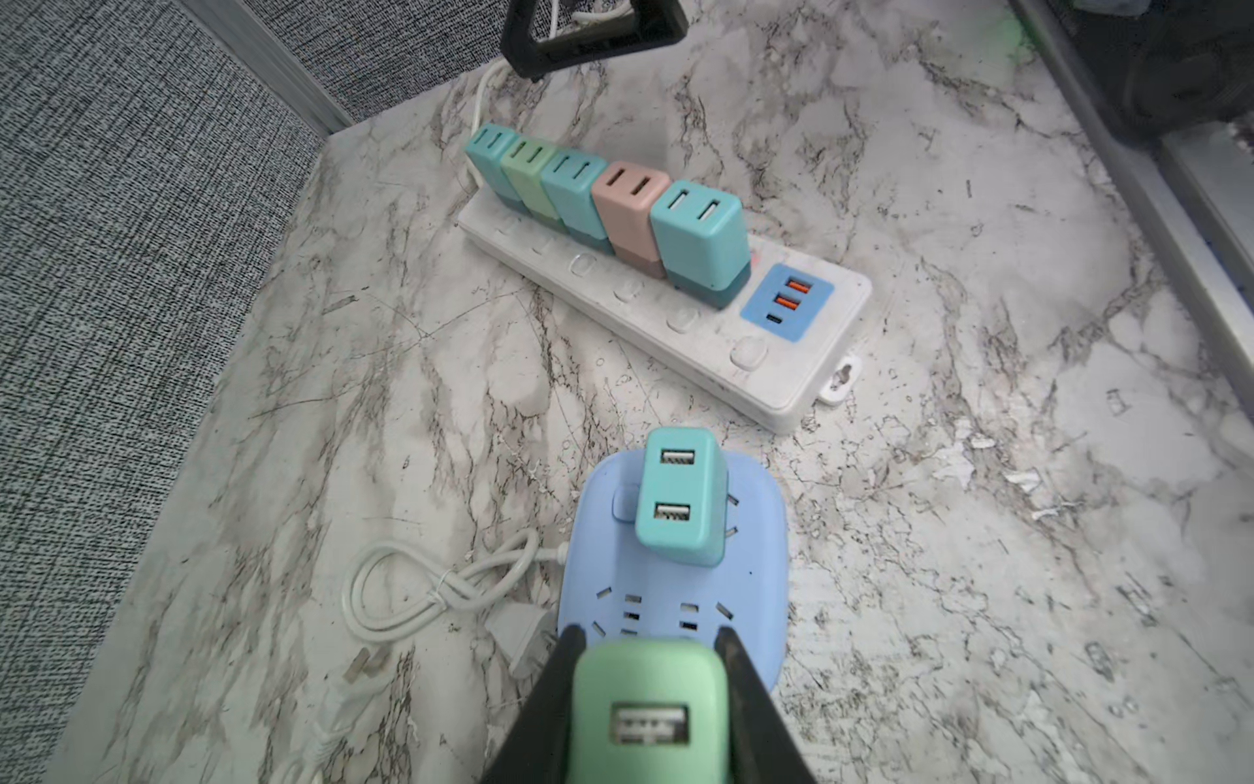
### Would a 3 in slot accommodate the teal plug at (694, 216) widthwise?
yes

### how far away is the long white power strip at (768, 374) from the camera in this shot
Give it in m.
0.201 m

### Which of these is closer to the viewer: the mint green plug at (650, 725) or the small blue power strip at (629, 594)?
the mint green plug

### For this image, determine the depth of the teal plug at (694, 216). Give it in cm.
19.3 cm

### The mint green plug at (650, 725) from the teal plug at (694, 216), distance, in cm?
17.7 cm

